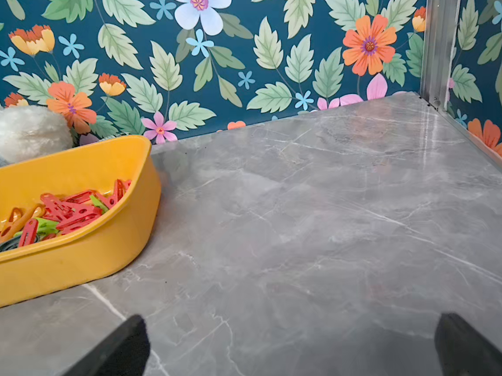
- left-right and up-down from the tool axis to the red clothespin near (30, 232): 0.276 m left, 0.116 m down
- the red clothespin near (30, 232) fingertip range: 0.353 m
